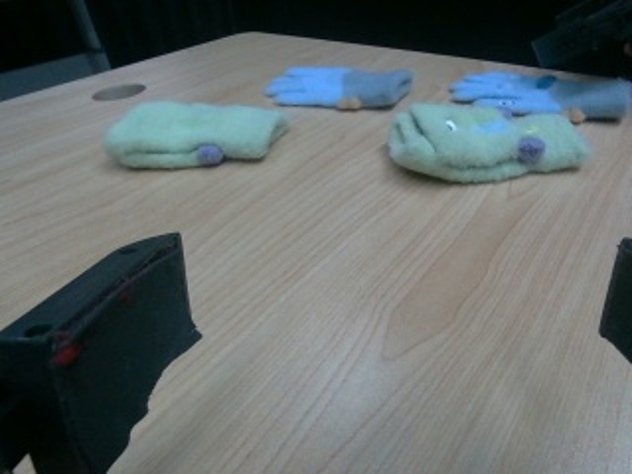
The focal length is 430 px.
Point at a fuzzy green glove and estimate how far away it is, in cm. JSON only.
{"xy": [459, 143], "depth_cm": 24.2}
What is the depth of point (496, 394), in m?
0.142
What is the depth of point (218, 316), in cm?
17.6
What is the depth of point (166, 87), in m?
0.428
